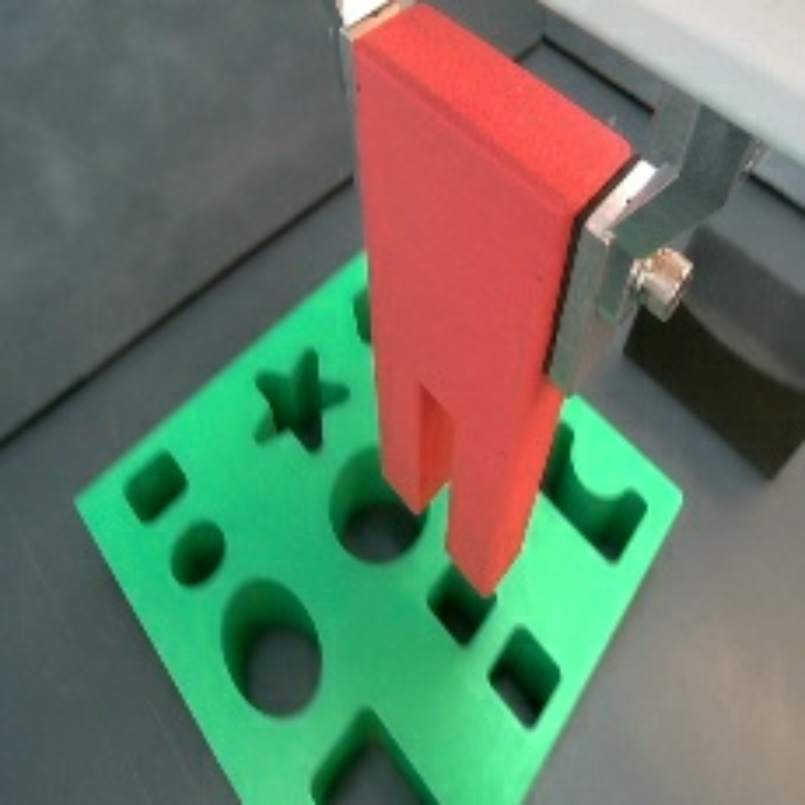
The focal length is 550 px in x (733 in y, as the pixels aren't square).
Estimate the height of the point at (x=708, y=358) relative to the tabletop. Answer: roughly 3.9cm
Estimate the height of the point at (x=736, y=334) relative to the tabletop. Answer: roughly 0.0cm
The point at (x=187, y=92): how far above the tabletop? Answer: roughly 7.8cm
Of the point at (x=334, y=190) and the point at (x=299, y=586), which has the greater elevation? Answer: the point at (x=299, y=586)
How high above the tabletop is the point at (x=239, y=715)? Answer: roughly 4.9cm
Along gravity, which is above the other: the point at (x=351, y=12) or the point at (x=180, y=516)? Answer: the point at (x=351, y=12)
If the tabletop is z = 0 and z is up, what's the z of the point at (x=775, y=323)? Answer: roughly 1.7cm
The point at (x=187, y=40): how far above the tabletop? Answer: roughly 9.6cm
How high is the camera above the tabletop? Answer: roughly 30.6cm
